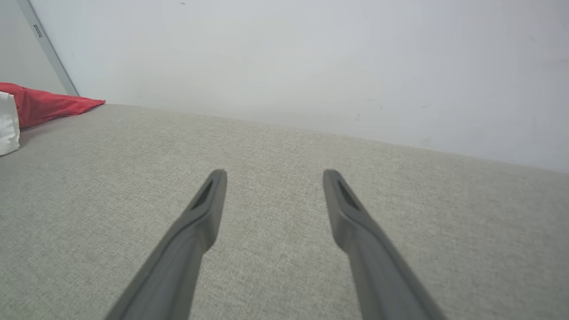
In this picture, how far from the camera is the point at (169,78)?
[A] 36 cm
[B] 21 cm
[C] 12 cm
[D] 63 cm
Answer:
[D]
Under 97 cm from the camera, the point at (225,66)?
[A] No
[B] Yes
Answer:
[B]
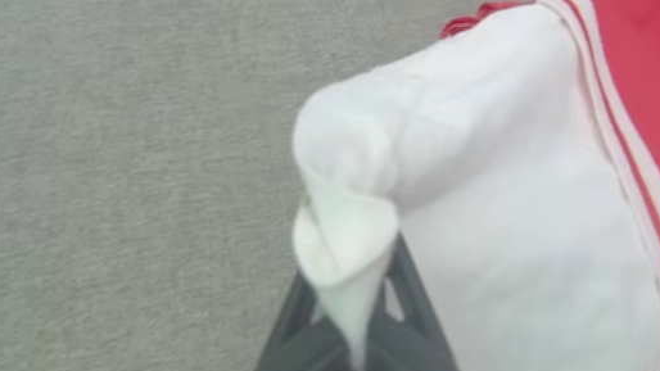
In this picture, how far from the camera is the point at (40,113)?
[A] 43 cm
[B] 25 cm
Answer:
[B]
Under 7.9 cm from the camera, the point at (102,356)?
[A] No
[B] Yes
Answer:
[A]
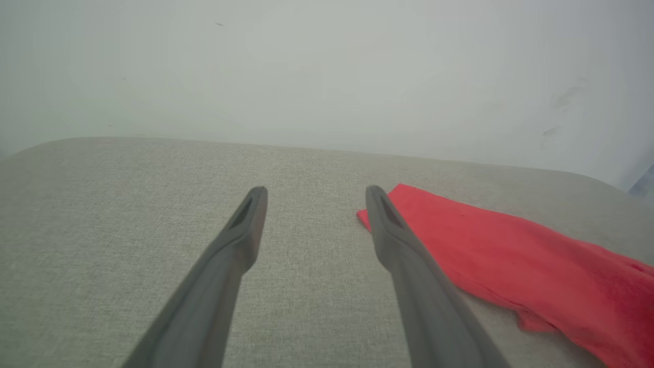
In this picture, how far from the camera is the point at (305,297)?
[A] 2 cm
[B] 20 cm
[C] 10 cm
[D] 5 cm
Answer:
[B]
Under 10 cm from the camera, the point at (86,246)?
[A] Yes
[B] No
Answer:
[B]
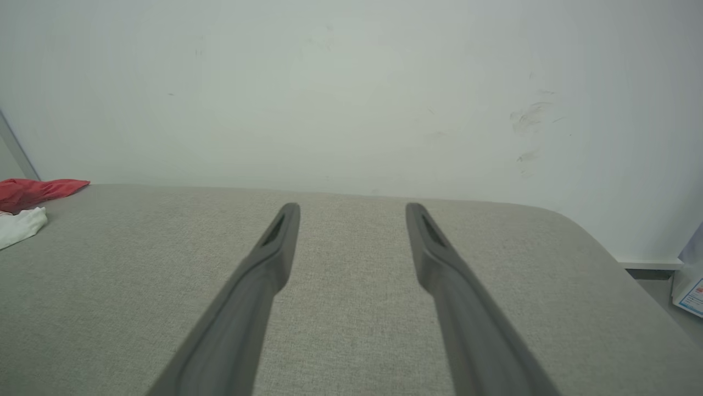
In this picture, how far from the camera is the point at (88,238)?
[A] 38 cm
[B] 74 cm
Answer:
[A]
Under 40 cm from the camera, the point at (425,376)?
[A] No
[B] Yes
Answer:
[B]
